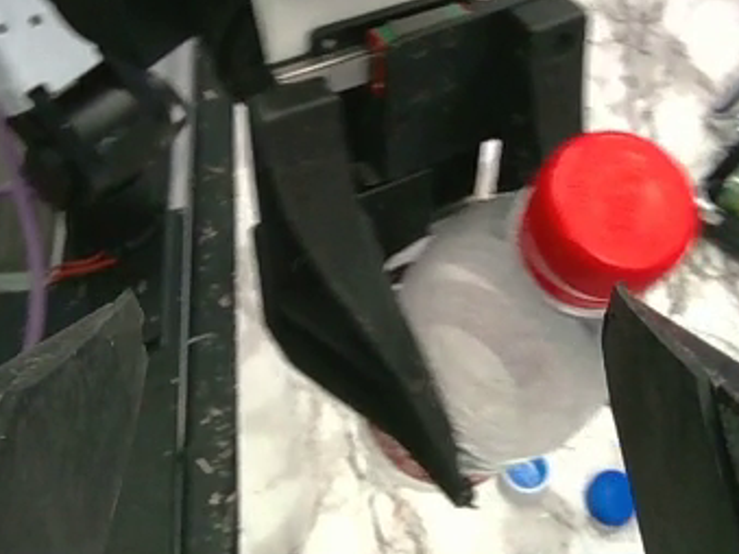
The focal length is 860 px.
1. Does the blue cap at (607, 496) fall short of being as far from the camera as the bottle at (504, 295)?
no
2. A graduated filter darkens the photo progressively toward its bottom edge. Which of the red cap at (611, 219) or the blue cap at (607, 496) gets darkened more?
the blue cap
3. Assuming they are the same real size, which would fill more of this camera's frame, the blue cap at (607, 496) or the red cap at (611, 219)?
the red cap
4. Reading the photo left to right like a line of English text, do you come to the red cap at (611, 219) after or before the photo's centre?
after
